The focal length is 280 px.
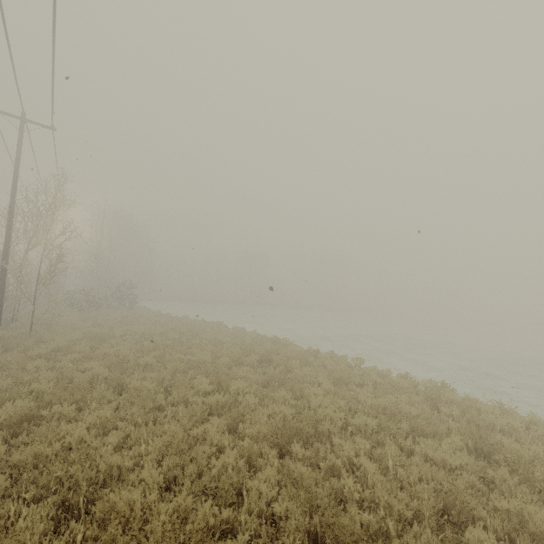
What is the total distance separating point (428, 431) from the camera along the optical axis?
6.27 metres

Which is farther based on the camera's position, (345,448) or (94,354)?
(94,354)

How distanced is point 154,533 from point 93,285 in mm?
34135

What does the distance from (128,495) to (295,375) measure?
663 cm

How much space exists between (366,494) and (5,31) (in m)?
16.2

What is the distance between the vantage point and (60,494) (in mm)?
3851

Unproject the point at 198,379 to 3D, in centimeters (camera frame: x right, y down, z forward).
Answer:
(-246, 364, 929)

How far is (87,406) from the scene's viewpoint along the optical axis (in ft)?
23.1

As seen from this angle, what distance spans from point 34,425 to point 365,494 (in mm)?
6747

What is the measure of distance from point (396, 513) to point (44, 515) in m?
4.74

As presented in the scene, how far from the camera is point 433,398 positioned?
28.7 feet

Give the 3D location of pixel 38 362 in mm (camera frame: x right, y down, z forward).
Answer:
(-7617, 2973, 9000)

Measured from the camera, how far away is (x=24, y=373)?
26.4 ft

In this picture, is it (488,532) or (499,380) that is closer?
(488,532)

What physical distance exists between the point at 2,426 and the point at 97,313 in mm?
20448

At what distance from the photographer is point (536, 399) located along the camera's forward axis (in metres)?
11.0

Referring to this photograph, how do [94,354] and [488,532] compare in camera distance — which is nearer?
[488,532]

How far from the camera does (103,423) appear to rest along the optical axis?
5783mm

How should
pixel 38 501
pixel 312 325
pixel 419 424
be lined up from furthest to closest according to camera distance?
pixel 312 325, pixel 419 424, pixel 38 501

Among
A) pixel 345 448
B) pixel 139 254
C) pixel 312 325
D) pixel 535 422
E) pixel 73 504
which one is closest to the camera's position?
pixel 73 504

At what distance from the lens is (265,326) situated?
95.0 feet

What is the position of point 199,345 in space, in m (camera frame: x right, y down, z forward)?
(-3.54, 3.64, 13.55)
